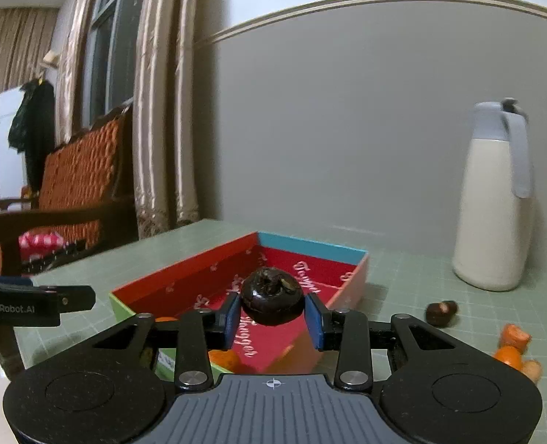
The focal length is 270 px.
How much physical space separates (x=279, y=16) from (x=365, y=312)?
0.68m

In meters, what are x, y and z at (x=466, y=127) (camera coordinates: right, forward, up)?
(0.358, 0.396, 0.180)

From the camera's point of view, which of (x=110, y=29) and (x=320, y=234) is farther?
(x=110, y=29)

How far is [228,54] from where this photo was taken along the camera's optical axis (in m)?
0.66

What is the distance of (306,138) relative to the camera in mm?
587

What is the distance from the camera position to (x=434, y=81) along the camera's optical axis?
0.41m

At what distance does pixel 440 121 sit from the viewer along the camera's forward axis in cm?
42.4

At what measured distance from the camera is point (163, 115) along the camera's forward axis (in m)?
0.66

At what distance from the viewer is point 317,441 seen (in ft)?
0.12

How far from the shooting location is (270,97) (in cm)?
61.6

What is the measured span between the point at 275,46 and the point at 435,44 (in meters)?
0.38

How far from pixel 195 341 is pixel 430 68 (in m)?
0.58

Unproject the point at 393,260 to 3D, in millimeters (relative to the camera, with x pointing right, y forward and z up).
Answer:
(207, 437, -64)

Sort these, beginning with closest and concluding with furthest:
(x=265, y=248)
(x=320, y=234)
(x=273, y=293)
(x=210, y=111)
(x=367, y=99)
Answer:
(x=273, y=293) < (x=265, y=248) < (x=367, y=99) < (x=320, y=234) < (x=210, y=111)

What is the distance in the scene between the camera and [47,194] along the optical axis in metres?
1.37

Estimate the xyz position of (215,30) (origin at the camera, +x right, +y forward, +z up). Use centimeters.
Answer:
(-17.8, 69.1, 60.2)

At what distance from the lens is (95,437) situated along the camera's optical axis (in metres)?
0.03

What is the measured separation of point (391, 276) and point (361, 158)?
10.27 inches

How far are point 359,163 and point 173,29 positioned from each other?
2.139ft

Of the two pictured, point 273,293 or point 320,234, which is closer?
point 273,293

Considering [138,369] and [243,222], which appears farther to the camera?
[243,222]

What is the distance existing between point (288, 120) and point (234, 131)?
0.539 ft

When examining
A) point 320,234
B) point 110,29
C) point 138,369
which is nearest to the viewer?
point 138,369
